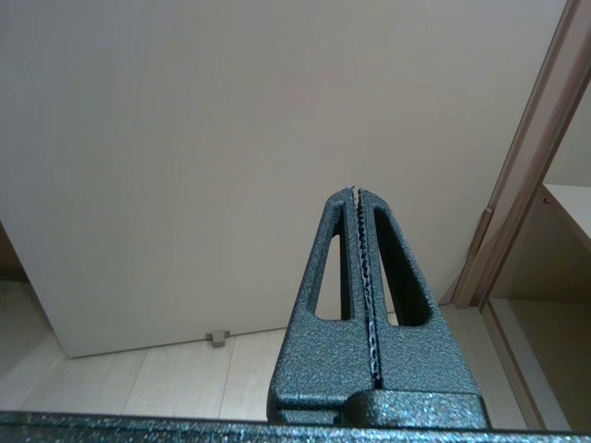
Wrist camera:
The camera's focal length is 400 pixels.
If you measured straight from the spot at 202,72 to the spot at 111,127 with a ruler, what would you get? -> 16.5 centimetres
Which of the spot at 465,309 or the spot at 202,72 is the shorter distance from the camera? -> The spot at 202,72
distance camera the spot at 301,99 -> 61.9 centimetres
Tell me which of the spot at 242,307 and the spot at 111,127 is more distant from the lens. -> The spot at 242,307
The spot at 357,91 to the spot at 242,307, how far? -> 52.8 centimetres
